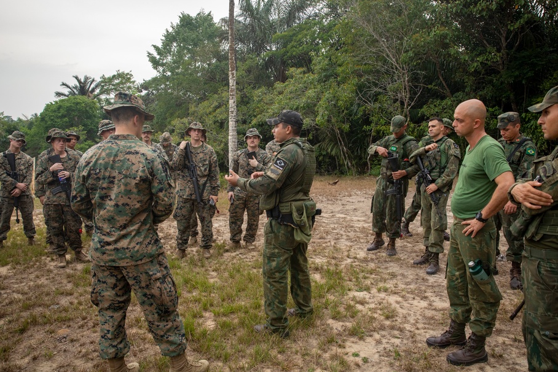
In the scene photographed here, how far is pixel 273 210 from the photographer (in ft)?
11.1

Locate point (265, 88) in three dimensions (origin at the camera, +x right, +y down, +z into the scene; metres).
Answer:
(-0.84, -6.01, 21.11)

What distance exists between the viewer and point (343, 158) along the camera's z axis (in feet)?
63.1

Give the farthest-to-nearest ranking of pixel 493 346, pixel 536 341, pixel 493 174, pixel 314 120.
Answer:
pixel 314 120 → pixel 493 346 → pixel 493 174 → pixel 536 341

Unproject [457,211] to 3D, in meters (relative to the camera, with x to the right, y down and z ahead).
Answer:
(1.60, 0.23, 3.03)

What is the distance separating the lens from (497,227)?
5136mm

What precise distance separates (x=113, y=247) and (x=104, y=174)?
1.81ft

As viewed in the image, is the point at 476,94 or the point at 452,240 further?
the point at 476,94

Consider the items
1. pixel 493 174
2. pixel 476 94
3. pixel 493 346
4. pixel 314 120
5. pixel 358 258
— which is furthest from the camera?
pixel 314 120

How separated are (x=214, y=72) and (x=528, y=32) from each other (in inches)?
745

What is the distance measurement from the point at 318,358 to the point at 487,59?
13.8 meters

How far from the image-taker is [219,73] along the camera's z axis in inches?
990

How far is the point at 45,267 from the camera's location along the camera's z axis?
5807 millimetres

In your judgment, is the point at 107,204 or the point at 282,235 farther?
the point at 282,235

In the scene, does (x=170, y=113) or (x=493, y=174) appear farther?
(x=170, y=113)

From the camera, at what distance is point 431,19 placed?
44.5 ft

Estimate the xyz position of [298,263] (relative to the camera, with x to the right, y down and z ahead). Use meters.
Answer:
(0.20, 0.82, 3.60)

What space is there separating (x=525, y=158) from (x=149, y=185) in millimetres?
4848

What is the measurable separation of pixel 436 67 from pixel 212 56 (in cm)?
1596

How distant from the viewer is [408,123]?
607 inches

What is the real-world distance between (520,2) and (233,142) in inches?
426

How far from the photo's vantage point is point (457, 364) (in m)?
2.93

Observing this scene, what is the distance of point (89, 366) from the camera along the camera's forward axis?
10.4 ft
